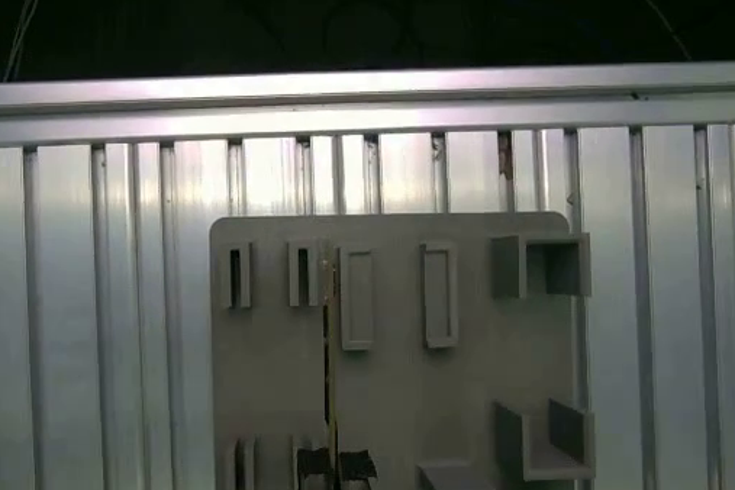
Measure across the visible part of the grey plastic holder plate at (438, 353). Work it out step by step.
Real size ≈ 20.7 cm
Edge pixels: (214, 381), (573, 375)
Apparent size = √((573 - 214)² + (381 - 375)²) = 359 px
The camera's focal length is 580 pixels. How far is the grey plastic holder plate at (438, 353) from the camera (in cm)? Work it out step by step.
Distance = focal length × real size / apparent size = 580 × 20.7 / 359 = 33.4 cm
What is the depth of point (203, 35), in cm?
116.0
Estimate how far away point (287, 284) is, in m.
0.33
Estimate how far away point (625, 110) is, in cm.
33.9
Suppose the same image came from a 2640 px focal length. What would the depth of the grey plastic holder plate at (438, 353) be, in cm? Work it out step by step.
Distance = focal length × real size / apparent size = 2640 × 20.7 / 359 = 152.2 cm
